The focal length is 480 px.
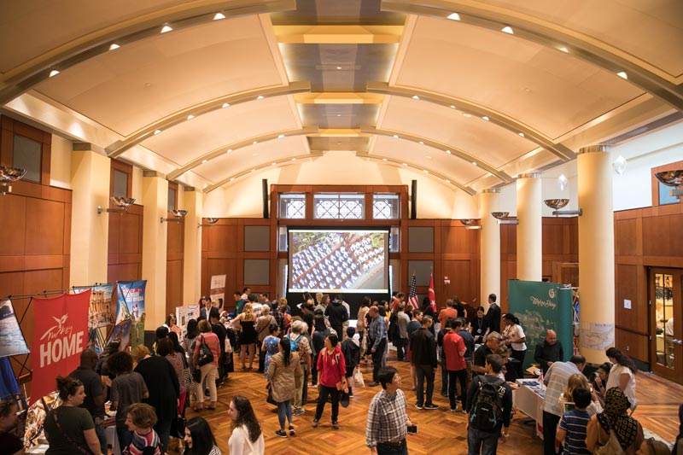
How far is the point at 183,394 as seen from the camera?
19.5ft

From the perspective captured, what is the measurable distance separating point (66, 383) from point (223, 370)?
5043mm

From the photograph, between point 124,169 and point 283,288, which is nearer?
point 124,169

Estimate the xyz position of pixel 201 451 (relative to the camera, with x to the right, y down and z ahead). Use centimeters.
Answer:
(-90, 144, 310)

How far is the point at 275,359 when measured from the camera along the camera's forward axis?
19.5 ft

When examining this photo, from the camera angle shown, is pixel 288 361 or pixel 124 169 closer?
pixel 288 361

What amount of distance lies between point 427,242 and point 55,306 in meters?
11.8

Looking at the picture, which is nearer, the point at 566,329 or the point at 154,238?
the point at 566,329

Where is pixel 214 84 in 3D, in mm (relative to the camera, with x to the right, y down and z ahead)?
(-2146, -2413, 8117)

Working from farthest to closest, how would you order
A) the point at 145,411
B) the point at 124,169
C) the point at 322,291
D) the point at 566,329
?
the point at 322,291 > the point at 124,169 > the point at 566,329 > the point at 145,411

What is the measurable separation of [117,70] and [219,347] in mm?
4301

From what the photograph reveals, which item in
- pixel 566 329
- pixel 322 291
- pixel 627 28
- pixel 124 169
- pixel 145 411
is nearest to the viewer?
pixel 145 411

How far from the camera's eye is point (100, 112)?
24.8 ft

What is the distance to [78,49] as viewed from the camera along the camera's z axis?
5.54m

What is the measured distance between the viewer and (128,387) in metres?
4.54

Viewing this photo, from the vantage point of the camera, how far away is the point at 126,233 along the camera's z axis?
10.0 metres

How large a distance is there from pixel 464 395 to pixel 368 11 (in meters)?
5.93

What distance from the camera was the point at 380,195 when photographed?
16.0 metres

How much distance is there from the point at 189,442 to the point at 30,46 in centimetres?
476

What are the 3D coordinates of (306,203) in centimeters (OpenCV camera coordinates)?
(-117, -79, 1585)

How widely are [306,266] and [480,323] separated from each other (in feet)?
19.8

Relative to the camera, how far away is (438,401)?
7719 mm

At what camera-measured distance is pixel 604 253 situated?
25.2 feet
